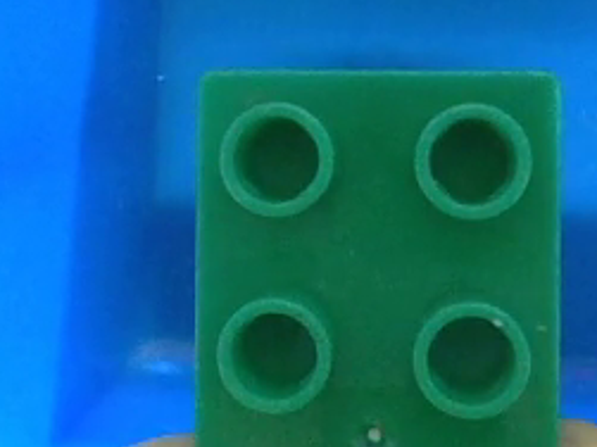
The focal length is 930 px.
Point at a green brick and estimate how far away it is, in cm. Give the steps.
Position in the image: (376, 322)
Endpoints: (198, 378), (555, 378)
Span in pixels = 555 − 198 = 357 px
True span ≈ 2.9 cm
Distance = focal length × true span / span in pixels = 930 × 2.9 / 357 = 7.6 cm
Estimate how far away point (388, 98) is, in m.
0.075
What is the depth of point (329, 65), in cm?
19.9
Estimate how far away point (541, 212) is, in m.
0.074
